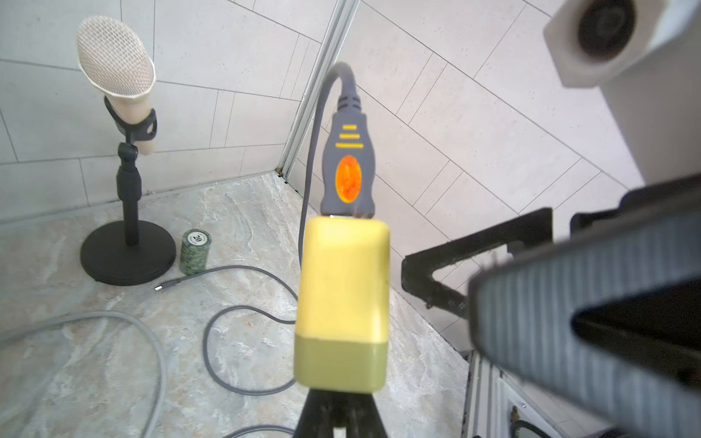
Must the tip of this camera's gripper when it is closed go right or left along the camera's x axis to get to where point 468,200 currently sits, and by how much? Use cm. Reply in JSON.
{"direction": "right", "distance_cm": 28.5}

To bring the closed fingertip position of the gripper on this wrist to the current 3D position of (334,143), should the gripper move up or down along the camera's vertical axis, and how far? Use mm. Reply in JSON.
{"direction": "up", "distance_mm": 84}

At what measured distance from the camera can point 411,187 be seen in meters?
0.597

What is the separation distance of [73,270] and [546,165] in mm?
779

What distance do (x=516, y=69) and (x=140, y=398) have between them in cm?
73.0

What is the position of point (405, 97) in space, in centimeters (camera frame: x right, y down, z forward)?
(14.6, -27.7, 54.5)

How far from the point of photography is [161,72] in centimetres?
37.3

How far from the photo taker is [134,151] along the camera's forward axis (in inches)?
11.15

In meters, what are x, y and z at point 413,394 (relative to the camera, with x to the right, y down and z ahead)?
(0.137, 0.287, 0.455)

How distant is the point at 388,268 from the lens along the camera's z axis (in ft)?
0.289

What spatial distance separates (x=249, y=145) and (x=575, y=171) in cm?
67.8

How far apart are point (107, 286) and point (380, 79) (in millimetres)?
612

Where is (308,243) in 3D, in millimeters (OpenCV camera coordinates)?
(-12, 5, 88)

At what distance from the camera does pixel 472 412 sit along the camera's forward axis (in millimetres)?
483

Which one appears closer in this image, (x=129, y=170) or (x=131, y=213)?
(x=129, y=170)

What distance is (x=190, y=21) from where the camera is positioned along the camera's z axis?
0.358 metres

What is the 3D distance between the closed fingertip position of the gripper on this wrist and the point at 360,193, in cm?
6.4

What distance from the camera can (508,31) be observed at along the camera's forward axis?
1.419 feet

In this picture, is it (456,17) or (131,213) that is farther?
(456,17)

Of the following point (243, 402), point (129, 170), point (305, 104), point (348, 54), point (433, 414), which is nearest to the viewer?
point (129, 170)

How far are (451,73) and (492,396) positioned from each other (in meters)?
0.648

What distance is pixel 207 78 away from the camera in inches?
16.89

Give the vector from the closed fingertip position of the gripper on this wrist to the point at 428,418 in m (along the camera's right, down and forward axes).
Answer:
(0.158, 0.265, 0.342)

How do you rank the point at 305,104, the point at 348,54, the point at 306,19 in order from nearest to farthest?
1. the point at 306,19
2. the point at 348,54
3. the point at 305,104

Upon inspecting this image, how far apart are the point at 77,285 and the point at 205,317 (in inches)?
6.32

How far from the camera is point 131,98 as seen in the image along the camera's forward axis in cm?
20.8

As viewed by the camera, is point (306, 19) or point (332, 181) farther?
point (306, 19)
